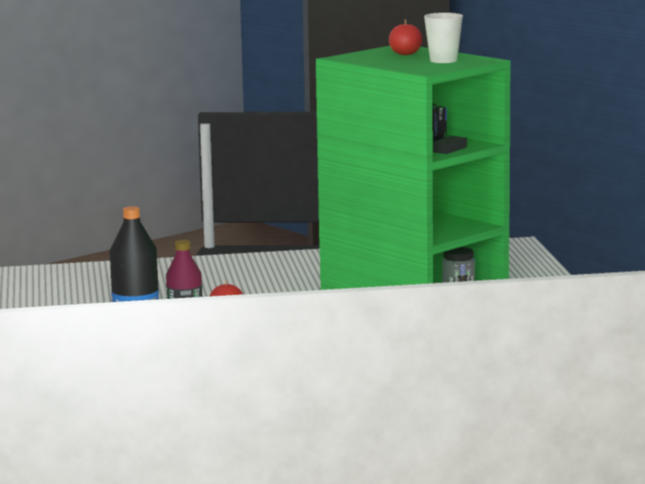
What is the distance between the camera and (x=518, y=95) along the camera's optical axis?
6514 mm

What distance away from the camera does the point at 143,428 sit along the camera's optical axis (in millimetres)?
3260

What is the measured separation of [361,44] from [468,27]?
367 millimetres

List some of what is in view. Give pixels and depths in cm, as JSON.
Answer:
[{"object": "cup", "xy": [443, 36], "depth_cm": 383.6}]

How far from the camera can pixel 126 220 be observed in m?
3.617

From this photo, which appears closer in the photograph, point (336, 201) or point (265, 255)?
point (336, 201)

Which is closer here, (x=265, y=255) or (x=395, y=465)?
(x=395, y=465)

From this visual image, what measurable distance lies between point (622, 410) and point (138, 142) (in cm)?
421.7

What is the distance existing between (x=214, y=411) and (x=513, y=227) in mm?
3495

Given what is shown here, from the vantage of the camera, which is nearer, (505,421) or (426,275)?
(505,421)

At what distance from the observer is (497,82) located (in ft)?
12.736

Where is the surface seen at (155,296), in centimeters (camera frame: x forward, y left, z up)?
(364.7, 31.1, -10.1)

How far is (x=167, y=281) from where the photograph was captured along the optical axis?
148.79 inches

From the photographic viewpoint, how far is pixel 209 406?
3.266m

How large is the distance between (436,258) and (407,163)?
370mm

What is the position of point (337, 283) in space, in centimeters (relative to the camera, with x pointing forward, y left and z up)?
(401.1, -3.0, -8.5)

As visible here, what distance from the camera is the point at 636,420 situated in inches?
133.25

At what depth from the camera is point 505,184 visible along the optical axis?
12.876 feet
